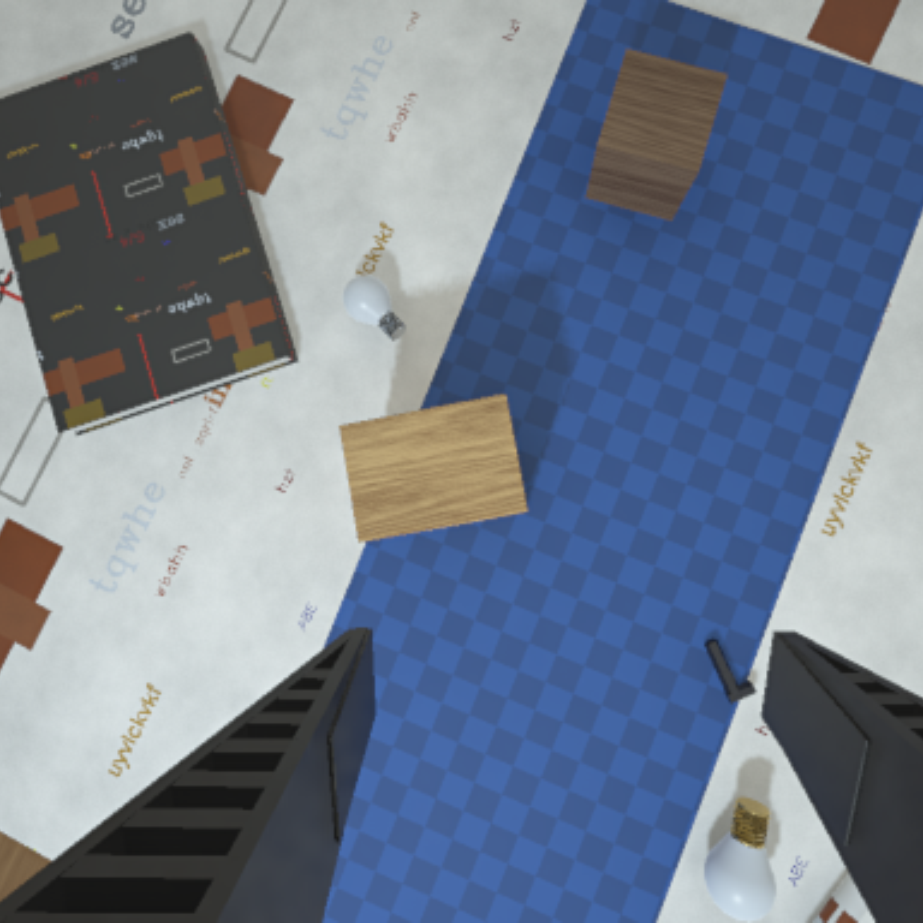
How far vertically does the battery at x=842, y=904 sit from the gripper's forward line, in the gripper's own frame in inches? down by 9.6
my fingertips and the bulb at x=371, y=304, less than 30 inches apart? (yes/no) Yes
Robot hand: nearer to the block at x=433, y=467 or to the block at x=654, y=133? block at x=433, y=467
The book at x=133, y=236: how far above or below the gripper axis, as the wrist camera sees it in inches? up by 3.6
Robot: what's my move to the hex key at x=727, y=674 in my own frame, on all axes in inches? right by 4.5, down by 5.4, forward by 7.7
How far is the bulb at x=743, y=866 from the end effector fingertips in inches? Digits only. 11.1
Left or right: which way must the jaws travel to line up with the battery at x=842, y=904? right
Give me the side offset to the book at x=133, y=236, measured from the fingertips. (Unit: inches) left by 8.6
